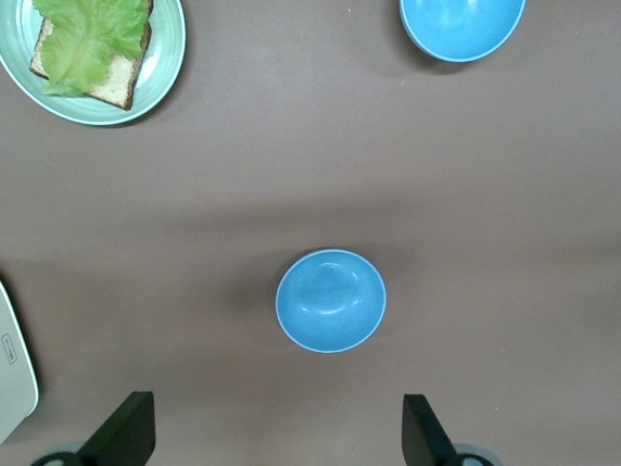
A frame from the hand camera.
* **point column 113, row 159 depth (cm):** 50.0
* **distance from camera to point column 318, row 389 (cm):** 59.4
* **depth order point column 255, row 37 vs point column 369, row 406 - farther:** point column 369, row 406
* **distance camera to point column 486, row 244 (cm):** 56.0
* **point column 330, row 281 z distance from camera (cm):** 55.1
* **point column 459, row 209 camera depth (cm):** 54.6
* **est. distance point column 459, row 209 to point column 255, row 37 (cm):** 32.5
